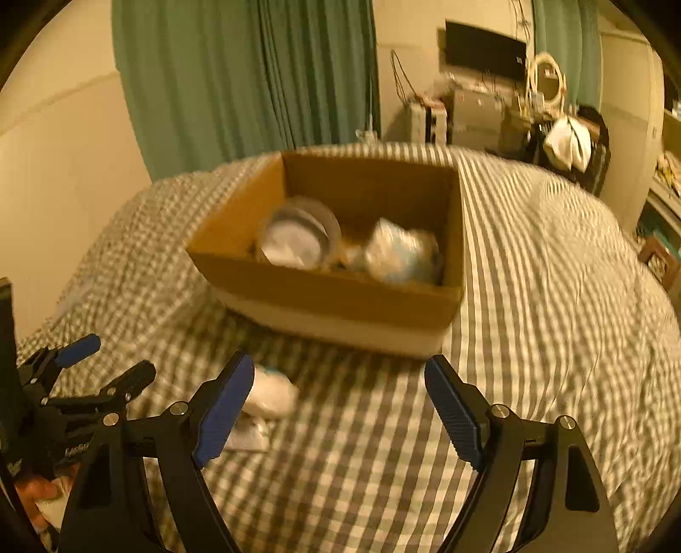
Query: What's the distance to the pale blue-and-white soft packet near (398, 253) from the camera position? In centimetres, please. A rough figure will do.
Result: 23
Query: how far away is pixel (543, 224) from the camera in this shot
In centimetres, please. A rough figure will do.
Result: 36
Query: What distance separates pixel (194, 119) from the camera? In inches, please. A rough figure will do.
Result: 40
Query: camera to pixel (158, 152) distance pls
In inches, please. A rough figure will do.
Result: 32
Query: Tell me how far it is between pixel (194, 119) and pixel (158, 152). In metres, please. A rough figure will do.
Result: 0.35
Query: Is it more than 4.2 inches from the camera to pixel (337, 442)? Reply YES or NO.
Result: YES.
